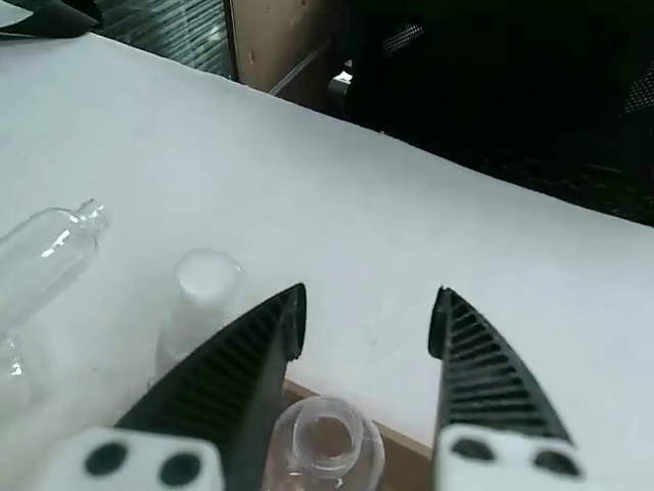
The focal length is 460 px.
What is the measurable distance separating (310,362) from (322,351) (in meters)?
0.01

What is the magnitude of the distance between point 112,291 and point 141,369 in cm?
6.2

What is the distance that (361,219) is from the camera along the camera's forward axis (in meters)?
0.35

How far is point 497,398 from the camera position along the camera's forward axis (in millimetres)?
93

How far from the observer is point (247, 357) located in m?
0.10

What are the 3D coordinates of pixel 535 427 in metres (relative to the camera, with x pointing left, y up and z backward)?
(-0.037, -0.034, -0.086)

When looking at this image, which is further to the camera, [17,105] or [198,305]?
[17,105]

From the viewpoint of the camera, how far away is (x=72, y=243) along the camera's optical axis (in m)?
0.31

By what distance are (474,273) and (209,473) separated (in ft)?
0.93

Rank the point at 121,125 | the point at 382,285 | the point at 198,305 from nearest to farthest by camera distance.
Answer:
1. the point at 198,305
2. the point at 382,285
3. the point at 121,125

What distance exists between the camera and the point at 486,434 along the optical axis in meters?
0.08

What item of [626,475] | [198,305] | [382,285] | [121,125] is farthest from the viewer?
[121,125]

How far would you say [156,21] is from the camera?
829mm

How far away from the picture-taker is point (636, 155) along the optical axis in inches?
17.21

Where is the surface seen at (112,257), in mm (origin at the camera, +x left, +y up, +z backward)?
(151, -8, -311)

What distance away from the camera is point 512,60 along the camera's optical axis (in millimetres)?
432

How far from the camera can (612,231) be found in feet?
1.20

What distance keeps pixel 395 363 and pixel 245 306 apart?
100mm

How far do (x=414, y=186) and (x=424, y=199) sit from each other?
0.67 inches

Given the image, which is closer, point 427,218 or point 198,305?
point 198,305

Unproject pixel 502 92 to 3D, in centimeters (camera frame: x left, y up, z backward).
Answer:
(-16.4, 15.1, -45.7)

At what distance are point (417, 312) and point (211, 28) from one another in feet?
2.77

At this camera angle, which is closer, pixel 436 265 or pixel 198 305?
pixel 198 305
